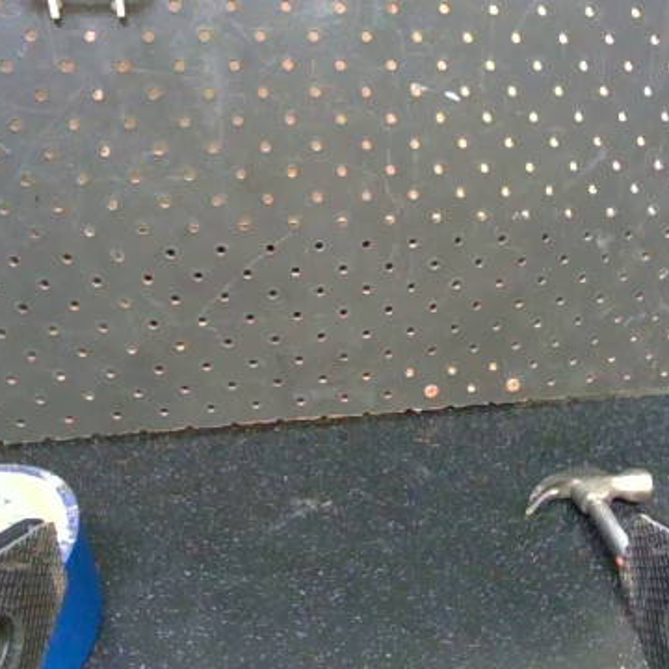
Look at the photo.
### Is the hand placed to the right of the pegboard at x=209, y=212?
yes

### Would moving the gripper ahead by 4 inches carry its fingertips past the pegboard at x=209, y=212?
no

